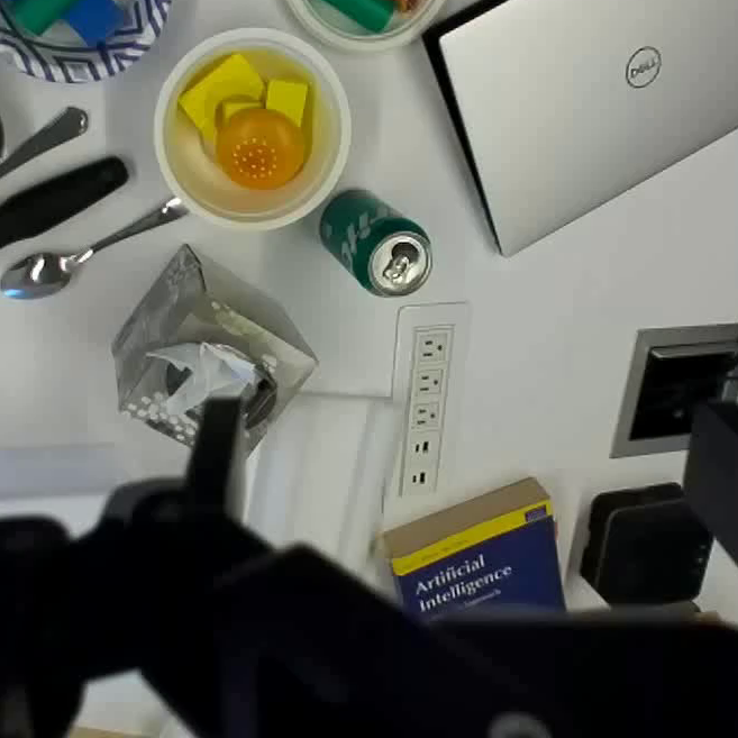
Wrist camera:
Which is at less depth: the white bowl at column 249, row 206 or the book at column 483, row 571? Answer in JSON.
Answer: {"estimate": "white bowl"}
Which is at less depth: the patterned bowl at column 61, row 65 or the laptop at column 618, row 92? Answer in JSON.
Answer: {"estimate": "patterned bowl"}
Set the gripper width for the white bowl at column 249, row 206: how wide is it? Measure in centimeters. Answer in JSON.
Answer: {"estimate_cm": 15.3}
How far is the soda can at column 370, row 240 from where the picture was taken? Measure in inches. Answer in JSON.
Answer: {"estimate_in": 25.0}
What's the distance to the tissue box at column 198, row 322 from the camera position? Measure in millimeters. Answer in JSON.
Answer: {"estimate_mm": 664}
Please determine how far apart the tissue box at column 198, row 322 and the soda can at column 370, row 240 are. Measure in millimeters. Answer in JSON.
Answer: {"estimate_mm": 153}
